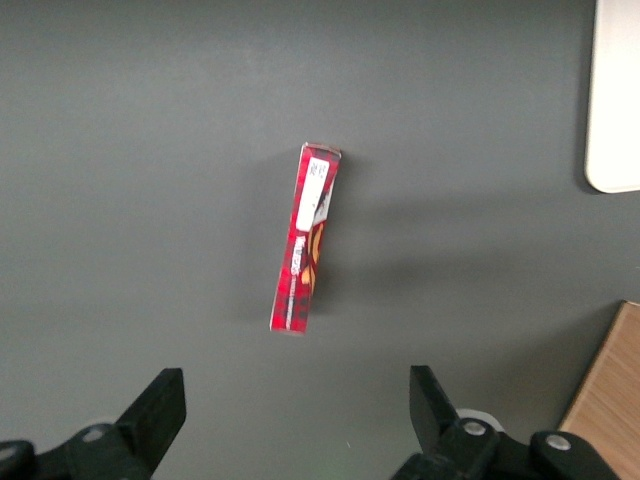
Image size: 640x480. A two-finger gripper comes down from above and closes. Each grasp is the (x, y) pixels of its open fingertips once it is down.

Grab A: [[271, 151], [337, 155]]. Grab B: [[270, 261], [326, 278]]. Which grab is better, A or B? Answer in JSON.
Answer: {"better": "B", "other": "off_balance"}

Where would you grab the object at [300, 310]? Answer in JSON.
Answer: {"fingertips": [[279, 237], [319, 245]]}

